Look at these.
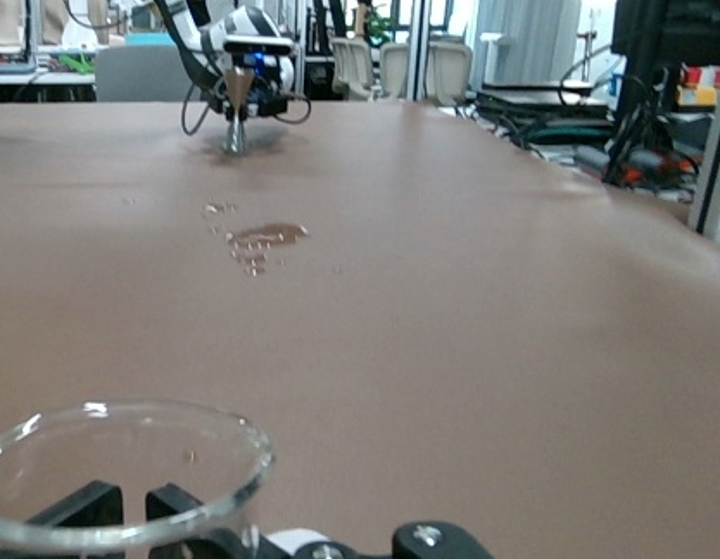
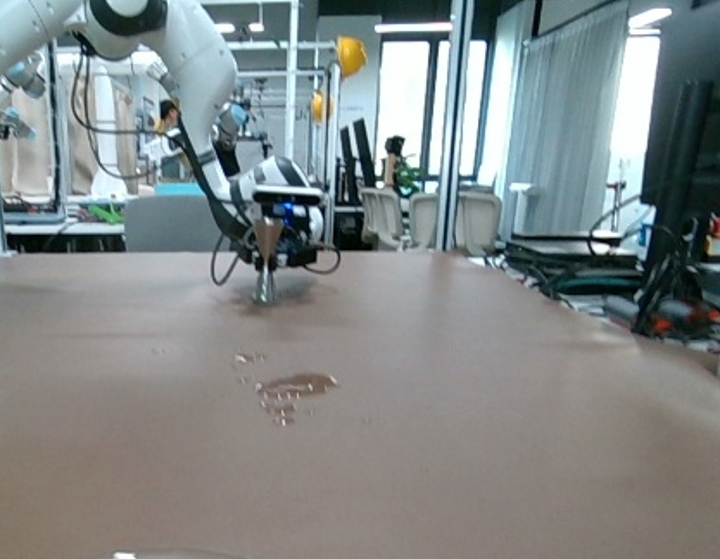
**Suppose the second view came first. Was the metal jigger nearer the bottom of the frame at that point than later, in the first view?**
Yes

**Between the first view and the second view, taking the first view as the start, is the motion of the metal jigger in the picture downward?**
Yes

